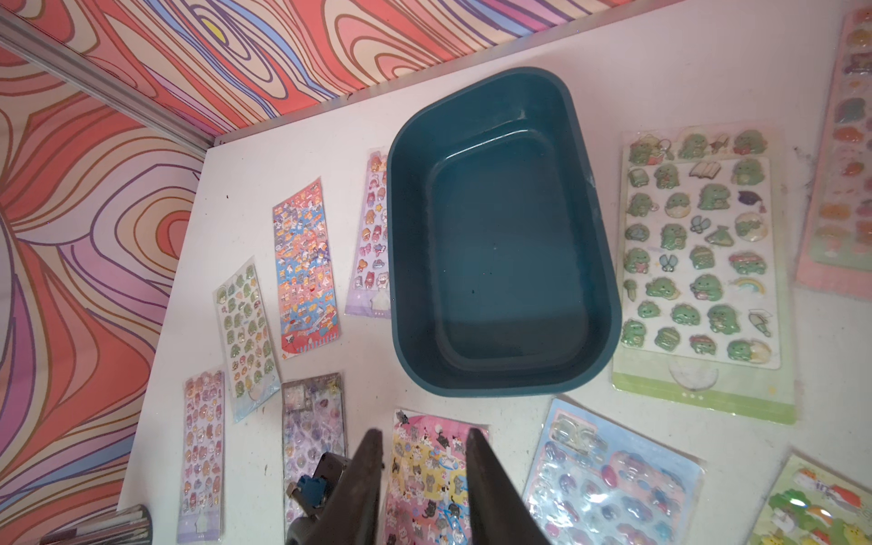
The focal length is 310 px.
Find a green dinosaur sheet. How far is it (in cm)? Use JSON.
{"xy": [699, 264], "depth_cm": 23.0}
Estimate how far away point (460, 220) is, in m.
0.33
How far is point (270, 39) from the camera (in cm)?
41.8
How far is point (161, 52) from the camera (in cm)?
46.2
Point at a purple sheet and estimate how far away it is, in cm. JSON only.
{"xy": [369, 236], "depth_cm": 38.2}
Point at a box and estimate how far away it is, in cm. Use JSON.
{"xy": [500, 264], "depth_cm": 29.8}
